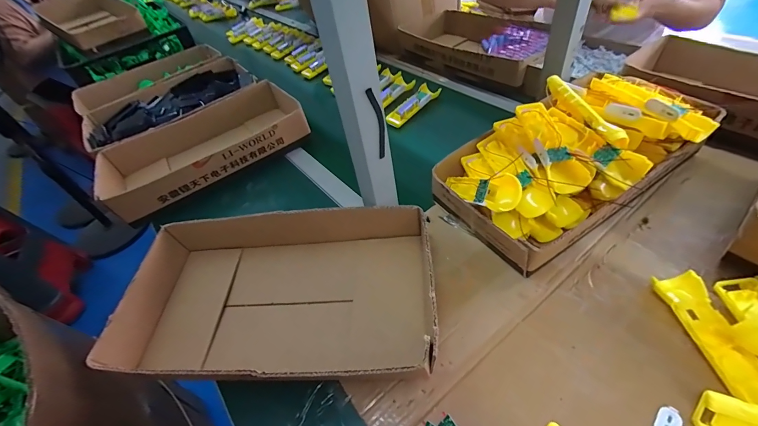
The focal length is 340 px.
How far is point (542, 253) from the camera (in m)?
0.47
